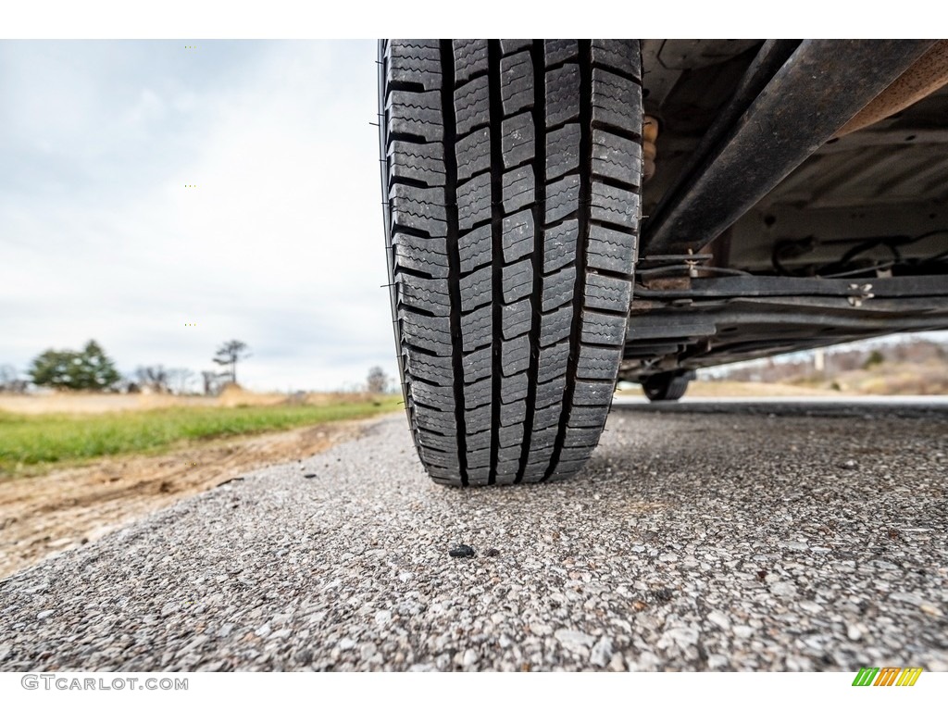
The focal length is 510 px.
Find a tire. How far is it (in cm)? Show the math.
Position in the image: (508, 244)
Edges: (505, 480), (512, 40)
Span in pixels = √((512 − 505)² + (480 − 40)²) = 440 px
Physical span ≈ 43.0 cm
Depth = focal length × physical span ÷ span in pixels = 510 × 43.0 ÷ 440 = 49.8 cm
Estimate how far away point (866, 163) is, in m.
0.679
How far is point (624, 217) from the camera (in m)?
0.503
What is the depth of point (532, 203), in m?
0.489
